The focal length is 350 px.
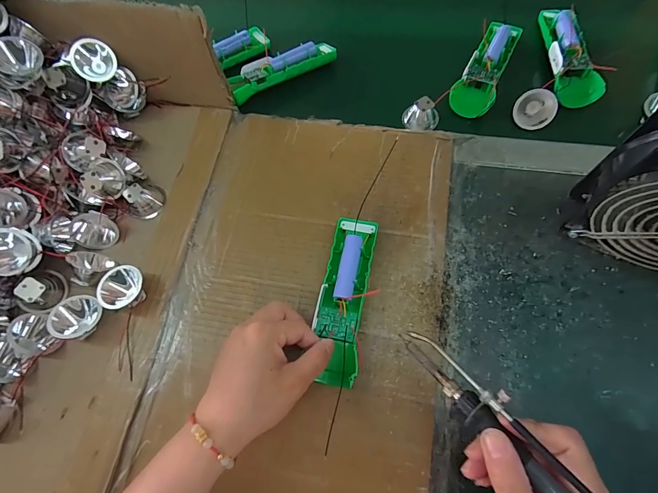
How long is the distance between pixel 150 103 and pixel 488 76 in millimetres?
404

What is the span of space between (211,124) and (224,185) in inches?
3.40

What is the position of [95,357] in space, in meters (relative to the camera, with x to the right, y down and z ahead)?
(-0.219, 0.105, 0.329)

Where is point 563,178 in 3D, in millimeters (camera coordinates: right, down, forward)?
(246, -71, 367)

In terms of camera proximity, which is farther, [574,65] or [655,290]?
[574,65]

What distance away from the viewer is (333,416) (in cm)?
31.3

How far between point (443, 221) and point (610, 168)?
14.3cm

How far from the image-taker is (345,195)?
0.387 metres

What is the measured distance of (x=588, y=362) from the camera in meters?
0.311

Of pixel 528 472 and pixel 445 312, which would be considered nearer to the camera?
pixel 528 472

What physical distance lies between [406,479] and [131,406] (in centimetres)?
24.7

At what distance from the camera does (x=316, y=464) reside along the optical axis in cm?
30.1

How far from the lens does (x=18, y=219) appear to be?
1.126 feet

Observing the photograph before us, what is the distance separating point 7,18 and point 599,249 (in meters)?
0.626

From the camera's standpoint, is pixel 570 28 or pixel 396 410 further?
pixel 570 28

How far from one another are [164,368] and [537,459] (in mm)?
309

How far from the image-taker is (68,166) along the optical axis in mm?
360

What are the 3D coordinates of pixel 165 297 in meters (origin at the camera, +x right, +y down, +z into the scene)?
(-0.166, 0.052, 0.354)

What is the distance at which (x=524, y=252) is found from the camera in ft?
1.152

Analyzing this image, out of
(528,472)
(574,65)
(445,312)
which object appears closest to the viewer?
(528,472)

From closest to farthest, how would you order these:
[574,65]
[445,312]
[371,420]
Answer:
[371,420] → [445,312] → [574,65]

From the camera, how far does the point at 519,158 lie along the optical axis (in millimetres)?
377

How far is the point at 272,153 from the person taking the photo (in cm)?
41.1
